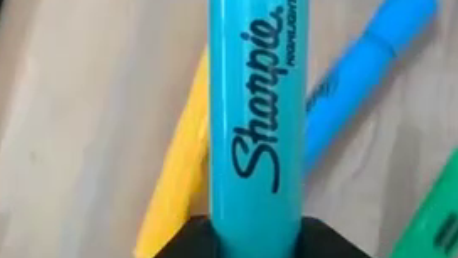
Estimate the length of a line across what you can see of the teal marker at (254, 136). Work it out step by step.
Actual size ≈ 1.6 cm
Endpoints: (210, 136), (303, 138)
Size in the image = √((303 − 210)² + (138 − 136)²) = 93 px
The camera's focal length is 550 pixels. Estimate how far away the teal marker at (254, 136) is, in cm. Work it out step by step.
Depth = focal length × actual size / size in the image = 550 × 1.6 / 93 = 9.5 cm
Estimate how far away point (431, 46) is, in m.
0.207
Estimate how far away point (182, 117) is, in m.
0.230
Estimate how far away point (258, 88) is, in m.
0.090
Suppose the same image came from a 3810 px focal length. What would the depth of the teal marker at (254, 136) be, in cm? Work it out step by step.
Depth = focal length × actual size / size in the image = 3810 × 1.6 / 93 = 65.5 cm
